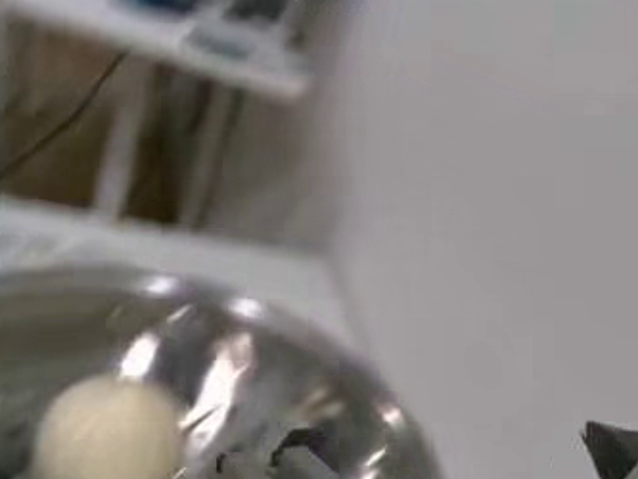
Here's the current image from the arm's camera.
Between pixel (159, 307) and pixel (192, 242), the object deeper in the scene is pixel (192, 242).
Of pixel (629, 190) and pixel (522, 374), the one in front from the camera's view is pixel (629, 190).
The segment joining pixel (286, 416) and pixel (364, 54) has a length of 78.1 cm.
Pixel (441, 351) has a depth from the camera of 70.8 cm.
